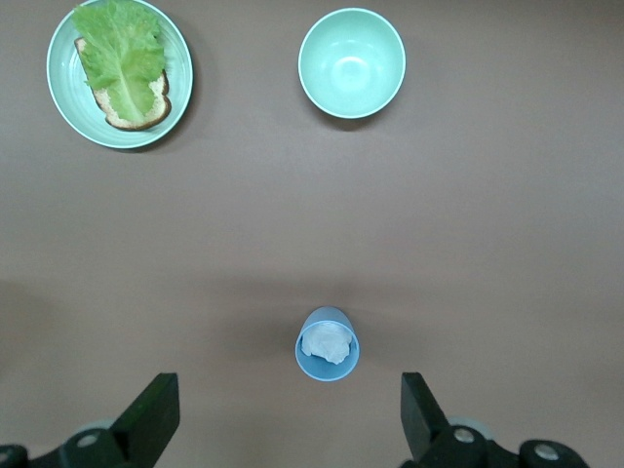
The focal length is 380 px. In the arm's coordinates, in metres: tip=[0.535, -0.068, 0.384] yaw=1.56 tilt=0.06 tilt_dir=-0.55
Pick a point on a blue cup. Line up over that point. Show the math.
Blue cup: at (315, 366)
Where the gripper would land: (316, 243)
Offset right in the picture ≈ -0.002 m
Offset up in the picture ≈ -0.153 m
Picture right, in the arm's axes = (cos(yaw), sin(yaw)) = (cos(1.56), sin(1.56)) = (0.011, 1.000)
Picture up, in the arm's axes = (-sin(yaw), cos(yaw)) = (-1.000, 0.011)
Move = offset right × picture right + offset up × picture up = -0.002 × (0.011, 1.000) + (-0.153) × (-1.000, 0.011) = (0.153, -0.004) m
Goal = tip + move = (0.535, -0.068) + (0.153, -0.004) = (0.688, -0.072) m
Length of the move = √(0.153² + (-0.004)²) = 0.153 m
Lined up before the move (within 0.02 m)? 0.153 ≥ 0.02, so no
